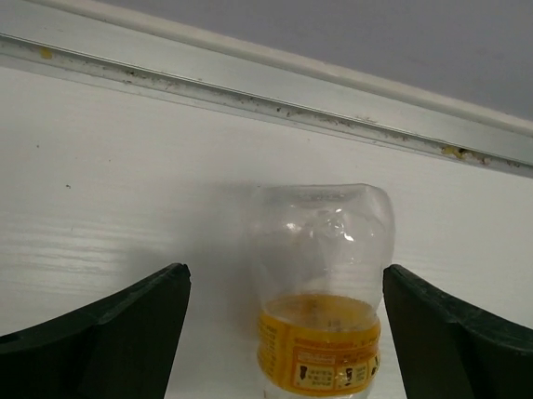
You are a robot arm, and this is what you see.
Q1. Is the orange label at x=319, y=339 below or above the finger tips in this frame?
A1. In the frame, the orange label at x=319, y=339 is below the finger tips.

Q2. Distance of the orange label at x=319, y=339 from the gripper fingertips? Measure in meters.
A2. Roughly 0.03 meters.

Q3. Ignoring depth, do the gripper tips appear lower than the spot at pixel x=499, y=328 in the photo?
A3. No.

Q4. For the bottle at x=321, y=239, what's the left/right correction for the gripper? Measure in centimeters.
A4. I'd say 2 centimeters right.

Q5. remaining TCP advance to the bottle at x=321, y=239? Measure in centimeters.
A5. 4 centimeters from the fingertips.

